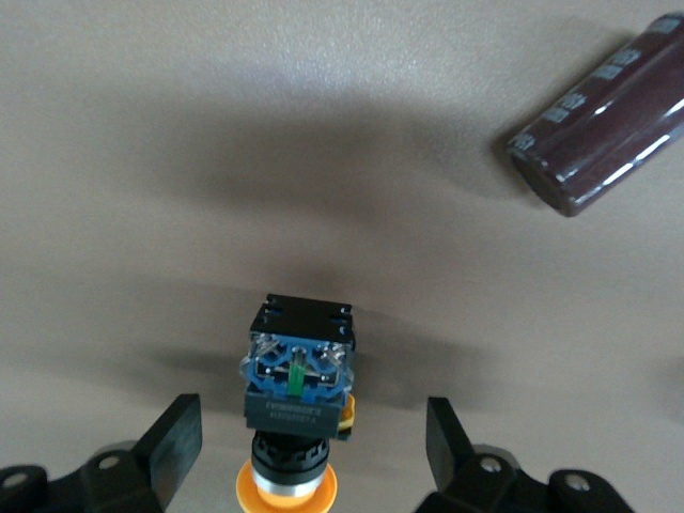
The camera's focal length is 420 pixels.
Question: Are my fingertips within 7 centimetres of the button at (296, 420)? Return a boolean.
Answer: true

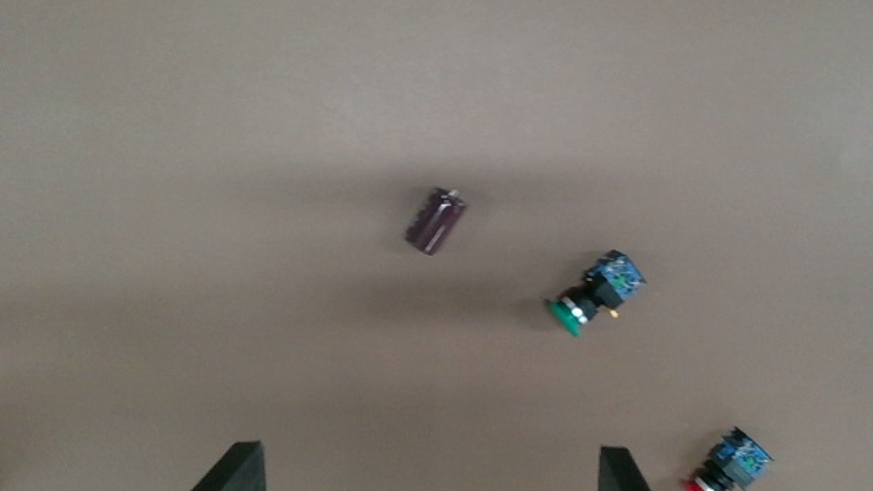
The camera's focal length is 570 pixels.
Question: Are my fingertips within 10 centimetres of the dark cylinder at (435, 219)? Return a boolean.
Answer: false

